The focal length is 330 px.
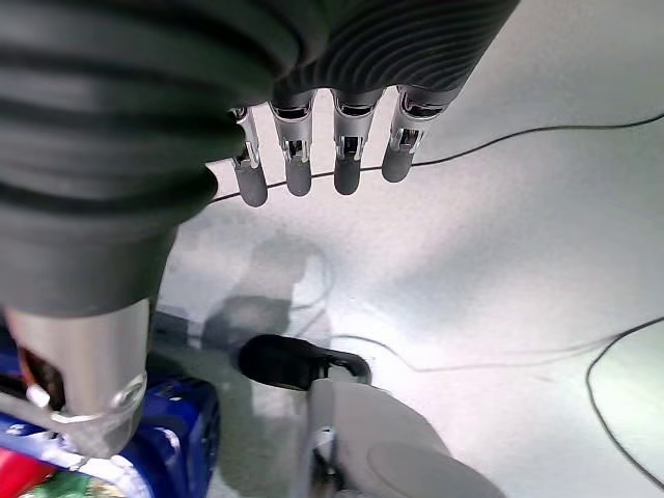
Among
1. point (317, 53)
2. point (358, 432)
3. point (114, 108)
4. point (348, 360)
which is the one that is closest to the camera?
point (114, 108)

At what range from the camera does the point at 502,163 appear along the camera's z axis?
1.906ft

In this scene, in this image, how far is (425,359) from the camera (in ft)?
1.773

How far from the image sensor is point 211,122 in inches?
2.12

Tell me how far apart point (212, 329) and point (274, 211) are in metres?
0.218

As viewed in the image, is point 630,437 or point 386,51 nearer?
point 386,51

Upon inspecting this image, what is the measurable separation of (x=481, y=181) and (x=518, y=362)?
0.312m

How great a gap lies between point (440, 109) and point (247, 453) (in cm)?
56.3

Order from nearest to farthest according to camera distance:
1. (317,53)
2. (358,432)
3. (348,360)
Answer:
1. (317,53)
2. (358,432)
3. (348,360)

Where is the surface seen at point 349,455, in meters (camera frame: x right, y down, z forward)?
(0.020, 0.115, 0.198)

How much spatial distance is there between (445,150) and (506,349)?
13.85 inches

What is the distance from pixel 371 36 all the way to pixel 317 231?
18.95 inches

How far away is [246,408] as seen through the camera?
531mm

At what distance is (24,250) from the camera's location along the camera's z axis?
4.3 cm

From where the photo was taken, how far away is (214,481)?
51.9 cm

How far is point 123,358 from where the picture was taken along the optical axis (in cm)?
6.3

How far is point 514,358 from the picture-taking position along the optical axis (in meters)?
0.543

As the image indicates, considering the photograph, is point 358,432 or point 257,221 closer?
point 358,432

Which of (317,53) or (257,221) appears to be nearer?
(317,53)

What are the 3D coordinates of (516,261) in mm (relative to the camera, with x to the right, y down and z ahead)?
(342, -4, 562)

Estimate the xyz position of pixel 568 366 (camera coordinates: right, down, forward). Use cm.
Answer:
(41.8, 17.0, 54.4)

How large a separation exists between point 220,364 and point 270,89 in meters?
0.527

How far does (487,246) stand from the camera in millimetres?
563
